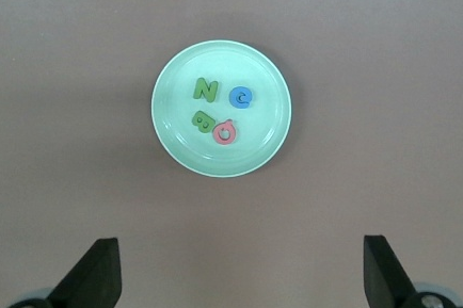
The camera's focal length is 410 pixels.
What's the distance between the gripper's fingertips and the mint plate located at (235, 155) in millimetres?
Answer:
450
